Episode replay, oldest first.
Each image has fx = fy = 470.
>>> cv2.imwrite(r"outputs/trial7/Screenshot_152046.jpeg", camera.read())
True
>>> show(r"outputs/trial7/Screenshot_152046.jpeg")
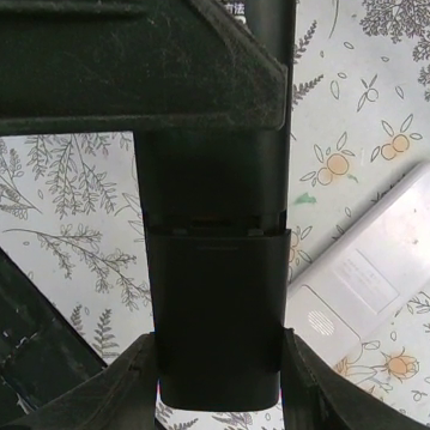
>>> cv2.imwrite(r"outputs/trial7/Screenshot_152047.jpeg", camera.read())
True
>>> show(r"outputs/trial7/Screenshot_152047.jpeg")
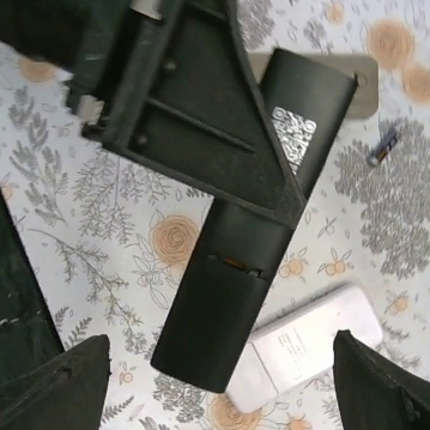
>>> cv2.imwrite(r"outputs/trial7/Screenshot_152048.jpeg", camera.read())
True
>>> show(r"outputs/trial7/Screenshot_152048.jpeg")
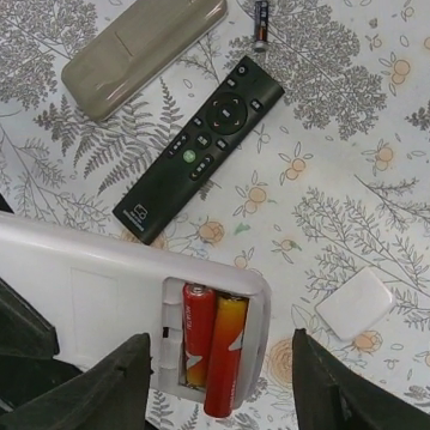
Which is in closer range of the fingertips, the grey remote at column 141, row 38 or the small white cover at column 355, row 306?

The small white cover — that one's closer.

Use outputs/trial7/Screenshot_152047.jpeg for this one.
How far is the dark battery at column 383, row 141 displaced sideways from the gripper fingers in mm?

Roughly 129 mm right.

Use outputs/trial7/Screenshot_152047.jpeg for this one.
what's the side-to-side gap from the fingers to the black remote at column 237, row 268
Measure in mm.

Maybe 7 mm right.

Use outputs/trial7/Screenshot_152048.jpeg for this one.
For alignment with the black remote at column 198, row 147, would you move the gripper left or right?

I'd say left.

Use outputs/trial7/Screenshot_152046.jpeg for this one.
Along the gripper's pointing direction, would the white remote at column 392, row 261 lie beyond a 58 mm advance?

Yes.

